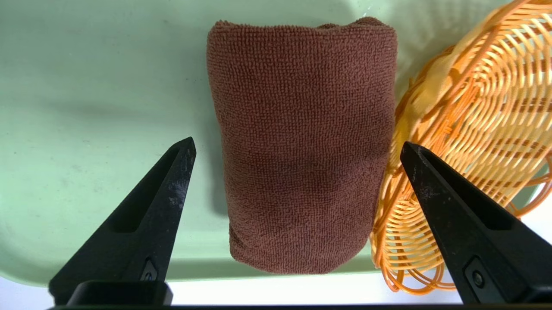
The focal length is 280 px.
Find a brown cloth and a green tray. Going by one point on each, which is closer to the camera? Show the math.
Brown cloth: at (302, 79), depth ≈ 9.9 cm
Green tray: at (106, 95), depth ≈ 13.7 cm
Depths: 9.9 < 13.7
Answer: brown cloth
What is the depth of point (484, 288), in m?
0.073
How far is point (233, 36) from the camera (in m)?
0.094
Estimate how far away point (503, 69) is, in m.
0.173
